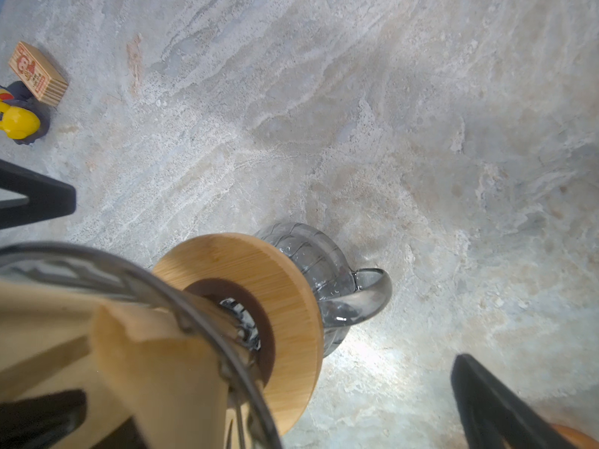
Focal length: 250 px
[request] If I'm looking through this camera, how far away is the small printed wooden block (centimetres)? Tell me briefly.
[reply] The small printed wooden block sits about 26.4 cm away.
[request] Figure out whether the small printed wooden block lies left or right of the hand. Tell me briefly.
[reply] My answer: left.
[request] For alignment with the small printed wooden block, how much vertical motion in the tool frame does the gripper need (centimetres)? Tell me briefly.
[reply] That's 9.5 cm up, gripper frame.
